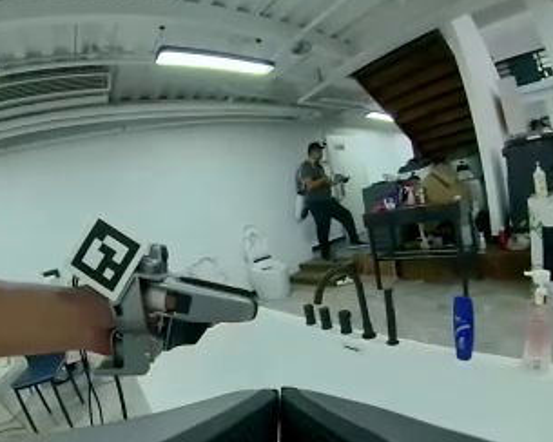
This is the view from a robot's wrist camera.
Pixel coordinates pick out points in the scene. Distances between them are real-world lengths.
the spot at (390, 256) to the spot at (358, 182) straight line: 9.3 ft.
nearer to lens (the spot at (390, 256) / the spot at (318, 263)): The spot at (390, 256).
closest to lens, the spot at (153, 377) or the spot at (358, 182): The spot at (153, 377).
